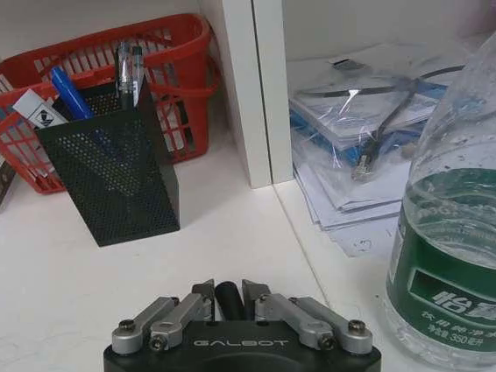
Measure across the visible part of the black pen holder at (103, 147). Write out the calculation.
Physical span ≈ 12.9 cm
Edges: (86, 89), (132, 239)
Span in the image = √((132 - 86)² + (239 - 89)²) = 157 px
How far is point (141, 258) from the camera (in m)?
0.269
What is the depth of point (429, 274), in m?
0.131
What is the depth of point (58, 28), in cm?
41.6
